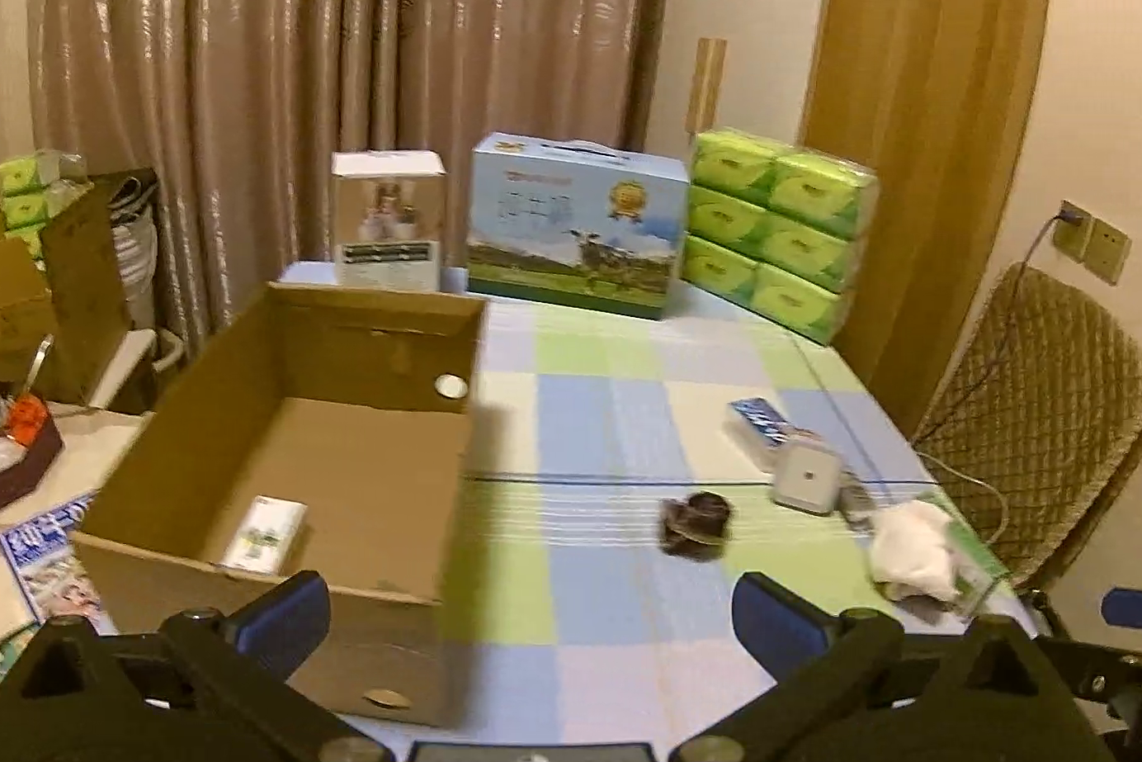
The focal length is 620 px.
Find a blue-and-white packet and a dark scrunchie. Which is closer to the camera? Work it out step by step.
Blue-and-white packet: at (760, 417), depth ≈ 60.8 cm
Dark scrunchie: at (696, 524), depth ≈ 47.7 cm
Comparison: 47.7 < 60.8
Closer to the camera: dark scrunchie
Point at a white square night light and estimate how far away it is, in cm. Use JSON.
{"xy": [805, 477], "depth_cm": 53.9}
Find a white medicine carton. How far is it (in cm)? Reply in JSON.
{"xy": [266, 532], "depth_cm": 42.3}
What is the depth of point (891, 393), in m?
1.118
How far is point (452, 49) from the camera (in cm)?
137.6
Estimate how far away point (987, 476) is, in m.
0.884
